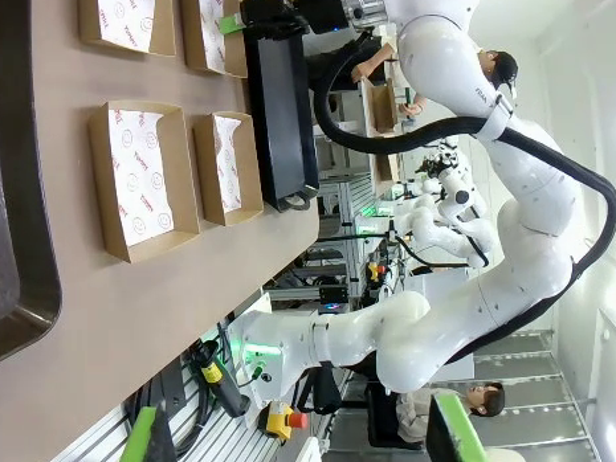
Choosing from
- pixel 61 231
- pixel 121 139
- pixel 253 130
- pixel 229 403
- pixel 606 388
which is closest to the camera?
pixel 61 231

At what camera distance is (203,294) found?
575 millimetres

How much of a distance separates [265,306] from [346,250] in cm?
145.2

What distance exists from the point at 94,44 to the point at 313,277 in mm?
2338

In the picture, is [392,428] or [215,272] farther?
[392,428]

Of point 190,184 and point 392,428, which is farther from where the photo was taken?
point 392,428

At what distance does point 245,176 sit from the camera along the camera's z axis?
28.12 inches

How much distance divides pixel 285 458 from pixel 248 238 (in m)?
0.735

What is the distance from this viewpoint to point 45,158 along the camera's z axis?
340 millimetres

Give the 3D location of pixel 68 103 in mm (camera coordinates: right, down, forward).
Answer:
(-205, -110, 365)

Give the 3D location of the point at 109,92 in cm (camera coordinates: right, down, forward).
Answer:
(-19.0, -13.4, 42.0)

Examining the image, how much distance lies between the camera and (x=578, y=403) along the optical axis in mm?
3888

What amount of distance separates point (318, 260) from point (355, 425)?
1.905 m

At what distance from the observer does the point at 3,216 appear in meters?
0.294

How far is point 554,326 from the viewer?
15.650 ft

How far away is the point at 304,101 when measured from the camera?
39.91 inches

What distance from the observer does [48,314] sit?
0.303 meters

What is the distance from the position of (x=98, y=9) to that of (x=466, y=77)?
393 mm

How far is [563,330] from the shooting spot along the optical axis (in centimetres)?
446.0

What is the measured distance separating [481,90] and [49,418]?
0.544 m

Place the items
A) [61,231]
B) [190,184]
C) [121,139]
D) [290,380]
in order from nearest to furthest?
[61,231] < [121,139] < [190,184] < [290,380]

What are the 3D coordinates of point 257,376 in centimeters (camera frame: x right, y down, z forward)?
(-10.6, 30.3, 96.3)

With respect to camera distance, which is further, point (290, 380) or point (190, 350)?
point (290, 380)
